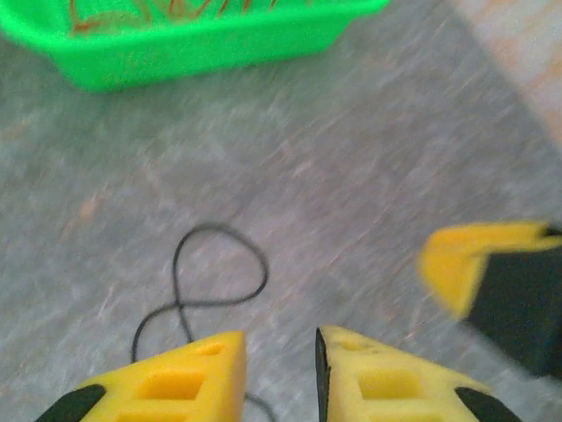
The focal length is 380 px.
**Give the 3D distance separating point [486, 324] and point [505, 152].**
37.8 centimetres

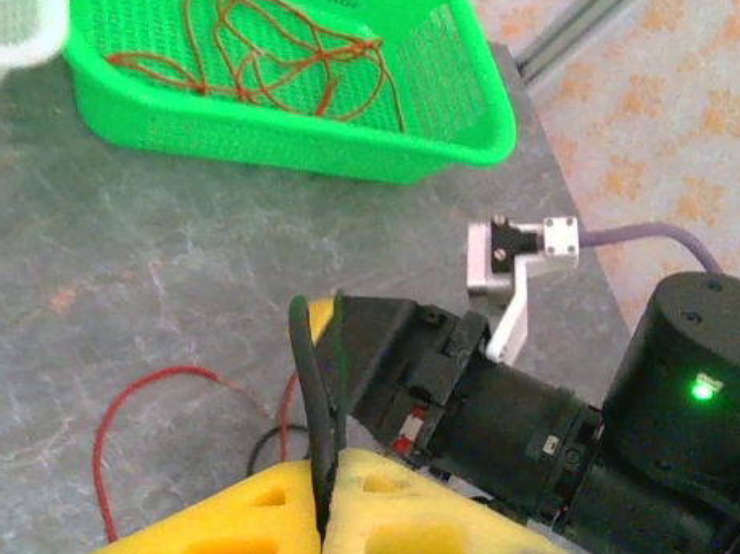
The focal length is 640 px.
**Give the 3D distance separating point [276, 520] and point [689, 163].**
73.9 centimetres

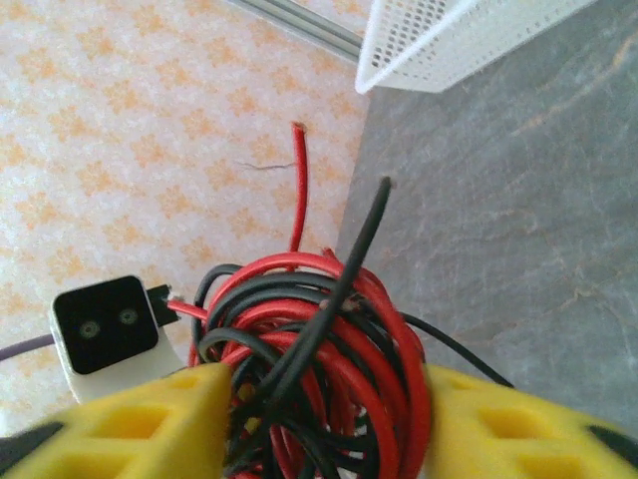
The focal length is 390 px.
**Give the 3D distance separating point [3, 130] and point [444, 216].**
64.3 centimetres

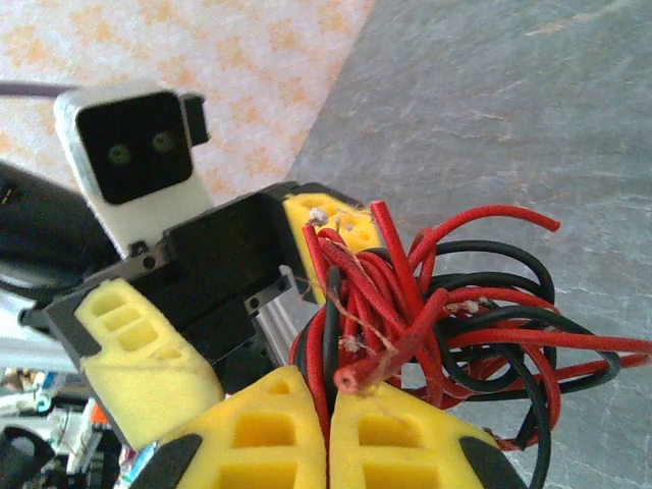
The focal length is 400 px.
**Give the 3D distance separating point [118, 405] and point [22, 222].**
14.3 centimetres

